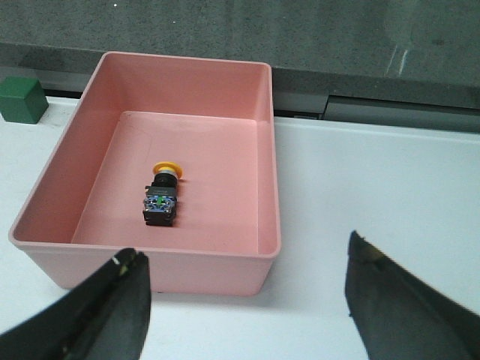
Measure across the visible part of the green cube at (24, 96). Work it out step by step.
Physical size ≈ 6.5 cm
Edge pixels: (24, 78), (24, 122)
Apparent size = 122 − 78 = 44 px
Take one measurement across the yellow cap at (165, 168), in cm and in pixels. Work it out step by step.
Physical size ≈ 3.5 cm
Edge pixels: (154, 166), (181, 171)
Apparent size = √((181 − 154)² + (171 − 166)²) = 27 px
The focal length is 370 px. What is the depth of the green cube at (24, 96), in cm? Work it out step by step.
Distance = focal length × physical size ÷ apparent size = 370 × 6.5 ÷ 44 = 54.7 cm
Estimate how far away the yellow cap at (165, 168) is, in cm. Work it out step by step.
Distance = focal length × physical size ÷ apparent size = 370 × 3.5 ÷ 27 = 48.0 cm
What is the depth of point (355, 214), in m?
0.488
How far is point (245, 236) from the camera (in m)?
0.451
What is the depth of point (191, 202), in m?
0.480
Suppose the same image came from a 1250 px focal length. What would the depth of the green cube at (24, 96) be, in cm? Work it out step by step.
Distance = focal length × physical size ÷ apparent size = 1250 × 6.5 ÷ 44 = 184.7 cm
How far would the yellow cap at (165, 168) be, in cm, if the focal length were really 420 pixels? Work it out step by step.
Distance = focal length × physical size ÷ apparent size = 420 × 3.5 ÷ 27 = 54.4 cm
